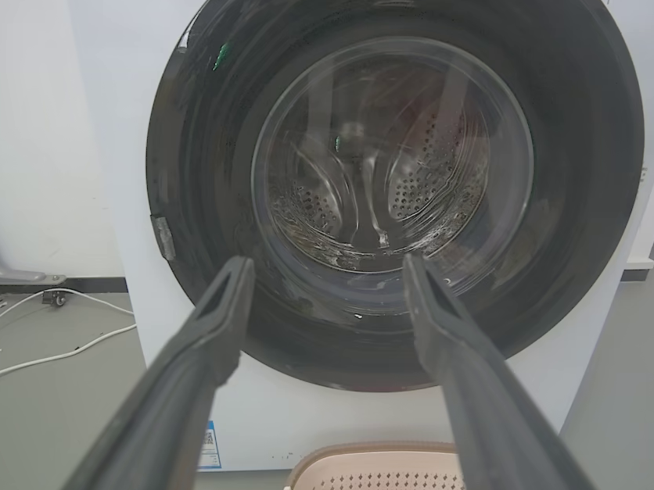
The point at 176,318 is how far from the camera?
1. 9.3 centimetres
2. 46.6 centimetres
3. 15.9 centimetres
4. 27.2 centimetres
2

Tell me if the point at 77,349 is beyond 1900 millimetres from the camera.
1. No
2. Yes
1

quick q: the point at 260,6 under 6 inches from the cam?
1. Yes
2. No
2

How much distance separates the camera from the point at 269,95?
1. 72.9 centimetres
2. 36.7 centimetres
2

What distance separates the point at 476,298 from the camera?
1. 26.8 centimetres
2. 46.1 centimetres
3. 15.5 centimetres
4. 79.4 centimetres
2

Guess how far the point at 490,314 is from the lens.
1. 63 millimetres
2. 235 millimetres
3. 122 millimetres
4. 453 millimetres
4

